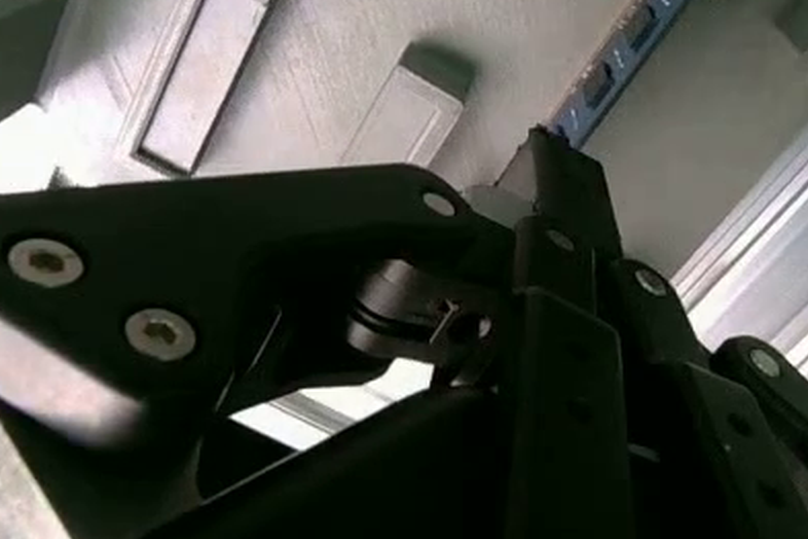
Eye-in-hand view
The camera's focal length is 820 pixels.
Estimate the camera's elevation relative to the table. 185 mm.
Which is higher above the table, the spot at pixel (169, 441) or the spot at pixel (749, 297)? The spot at pixel (169, 441).
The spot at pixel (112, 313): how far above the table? 123 mm.
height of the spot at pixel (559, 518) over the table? 134 mm.
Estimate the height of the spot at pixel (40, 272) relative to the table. 121 mm.
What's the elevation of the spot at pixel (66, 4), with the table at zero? 0 mm.
